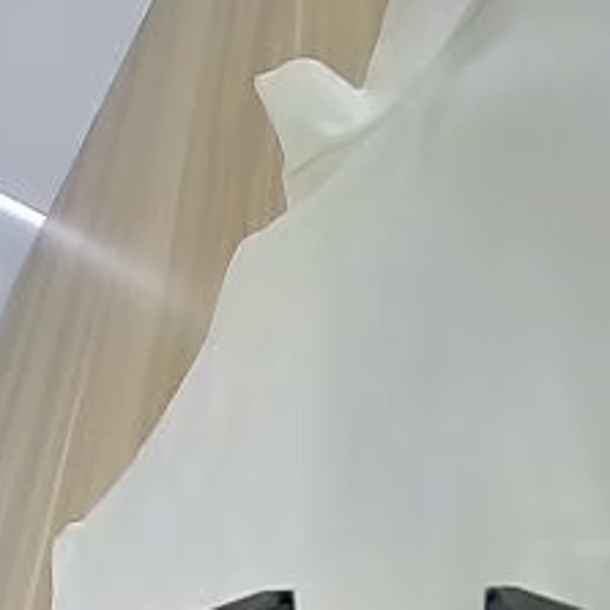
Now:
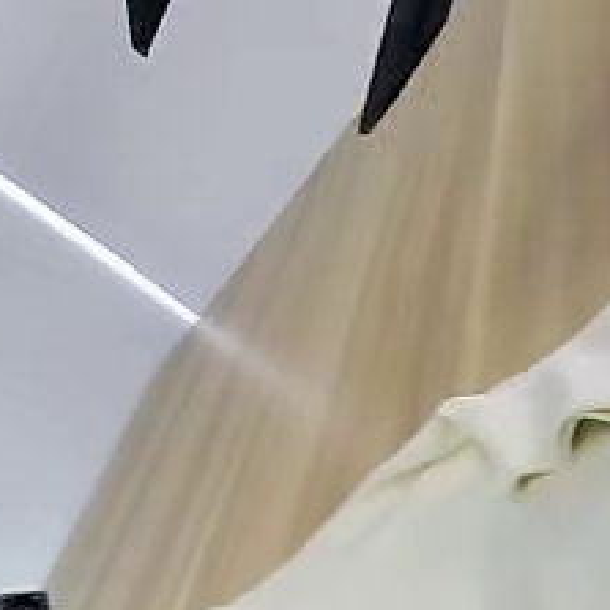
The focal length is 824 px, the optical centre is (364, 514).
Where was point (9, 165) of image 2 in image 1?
out of view
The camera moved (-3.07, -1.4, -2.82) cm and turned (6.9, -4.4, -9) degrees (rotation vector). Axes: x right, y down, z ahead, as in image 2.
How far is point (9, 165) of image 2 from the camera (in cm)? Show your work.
Match in image 1: out of view, so can't triangulate
Estimated depth ≈ 95.3 cm
